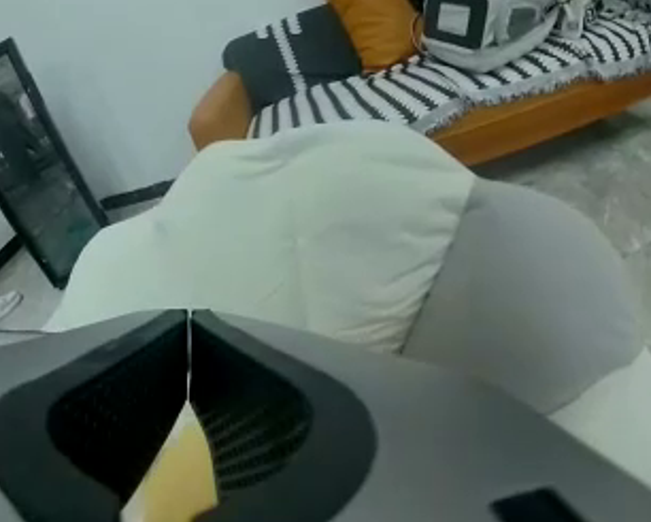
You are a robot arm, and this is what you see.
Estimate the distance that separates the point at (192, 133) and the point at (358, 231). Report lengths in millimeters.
about 584 millimeters
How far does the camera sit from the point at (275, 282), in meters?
about 0.471 meters
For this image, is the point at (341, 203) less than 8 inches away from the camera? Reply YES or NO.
NO
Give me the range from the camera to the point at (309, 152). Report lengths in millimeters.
about 442 millimeters
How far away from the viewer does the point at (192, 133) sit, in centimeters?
about 75.4 centimeters
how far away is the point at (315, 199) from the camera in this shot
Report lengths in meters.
about 0.435 meters
